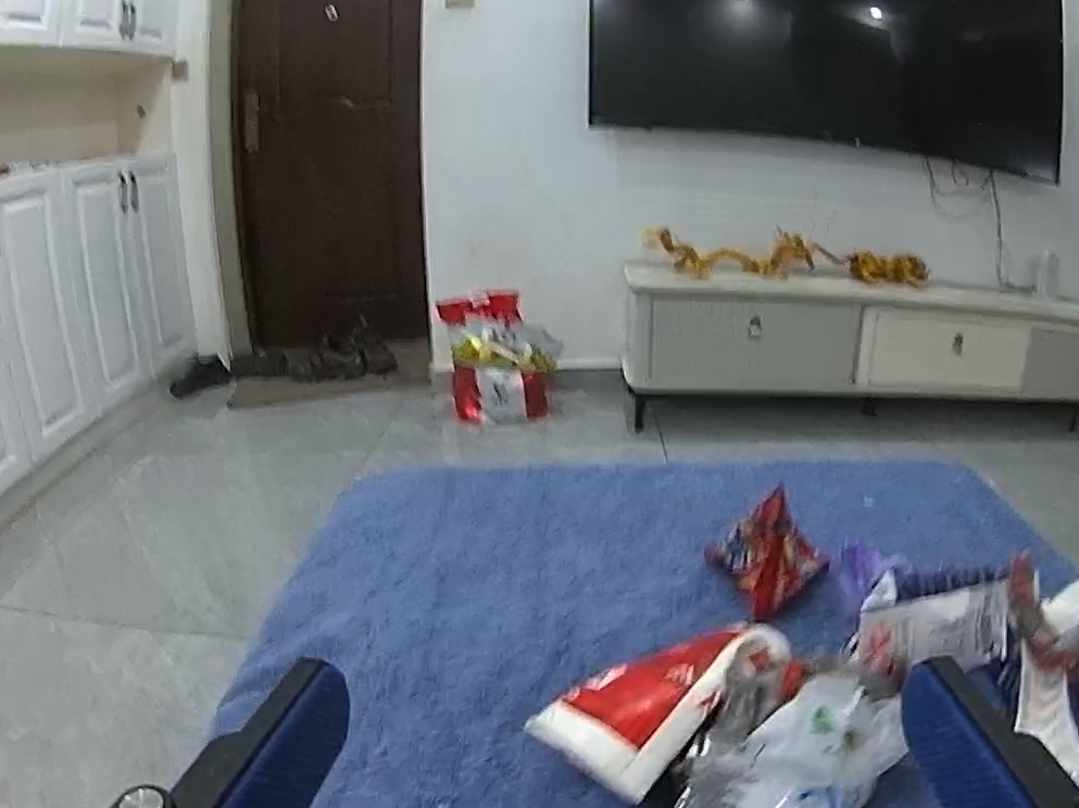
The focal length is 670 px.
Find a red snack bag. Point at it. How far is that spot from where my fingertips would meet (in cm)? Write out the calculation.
Where the fingertips would meet: at (623, 642), depth ≈ 13.1 cm
Red snack bag: at (765, 554), depth ≈ 39.8 cm
Forward = object depth - fingertip depth = 39.8 - 13.1 = 26.7 cm
Right of the fingertips ≈ 8.6 cm
Down from the fingertips ≈ 1.8 cm
Distance = sqrt(forward^2 + right^2 + down^2) = sqrt(26.7^2 + 8.6^2 + 1.8^2) = 28.1 cm
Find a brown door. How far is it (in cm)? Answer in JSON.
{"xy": [330, 128], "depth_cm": 220.6}
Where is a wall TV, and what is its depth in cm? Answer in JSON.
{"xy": [826, 13], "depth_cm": 152.4}
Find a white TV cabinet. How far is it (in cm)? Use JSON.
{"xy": [872, 340], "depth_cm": 176.5}
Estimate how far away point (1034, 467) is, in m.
1.68
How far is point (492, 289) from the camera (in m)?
1.93
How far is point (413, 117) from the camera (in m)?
2.21
